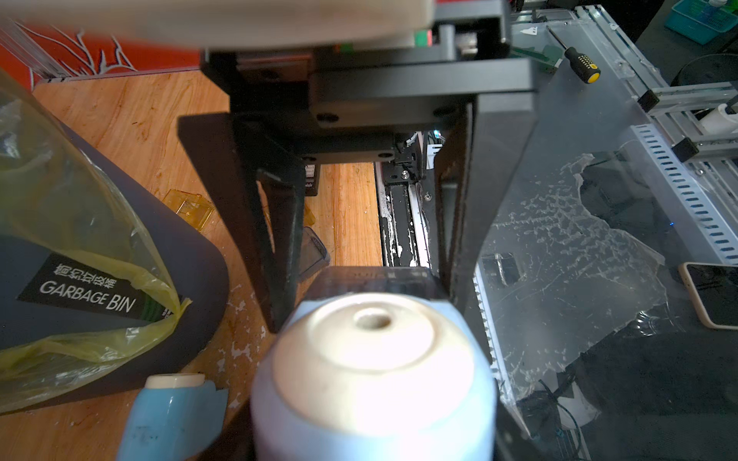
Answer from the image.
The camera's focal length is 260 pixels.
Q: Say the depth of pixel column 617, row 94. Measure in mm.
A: 496 mm
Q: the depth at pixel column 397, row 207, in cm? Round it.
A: 41 cm
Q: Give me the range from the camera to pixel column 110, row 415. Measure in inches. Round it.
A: 12 in
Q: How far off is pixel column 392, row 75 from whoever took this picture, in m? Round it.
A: 0.07 m
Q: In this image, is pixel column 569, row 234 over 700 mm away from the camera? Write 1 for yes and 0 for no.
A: 0
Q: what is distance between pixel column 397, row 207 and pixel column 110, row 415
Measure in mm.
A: 426 mm
